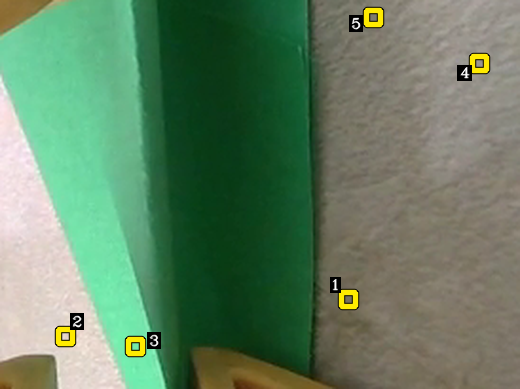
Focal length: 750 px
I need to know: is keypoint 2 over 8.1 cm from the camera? Yes
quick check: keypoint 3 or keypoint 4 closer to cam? Going with keypoint 4.
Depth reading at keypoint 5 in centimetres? I'd estimate 7.0 cm.
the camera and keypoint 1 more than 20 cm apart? No
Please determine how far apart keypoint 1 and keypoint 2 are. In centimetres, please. It comes to 8.7 cm.
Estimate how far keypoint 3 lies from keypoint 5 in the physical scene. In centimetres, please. About 7.3 cm, straight-line.
